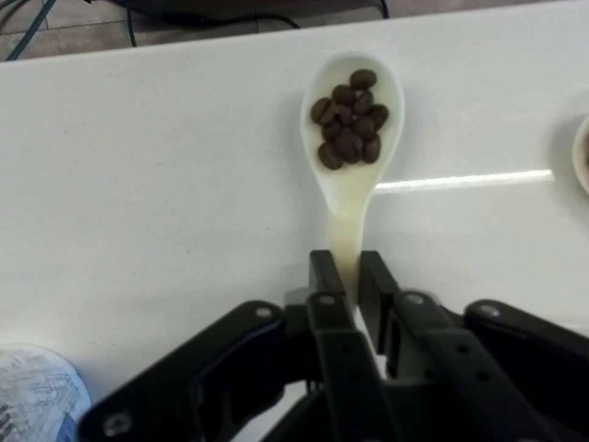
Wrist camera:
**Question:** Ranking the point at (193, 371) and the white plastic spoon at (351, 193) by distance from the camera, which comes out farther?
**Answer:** the white plastic spoon at (351, 193)

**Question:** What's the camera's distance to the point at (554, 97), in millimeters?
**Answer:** 173 millimeters

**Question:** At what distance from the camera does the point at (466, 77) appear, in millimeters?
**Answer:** 170 millimeters

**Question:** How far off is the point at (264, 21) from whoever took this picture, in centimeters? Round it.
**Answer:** 97 centimeters

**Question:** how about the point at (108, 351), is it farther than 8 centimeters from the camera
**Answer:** yes

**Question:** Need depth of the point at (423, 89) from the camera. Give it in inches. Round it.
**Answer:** 7 inches

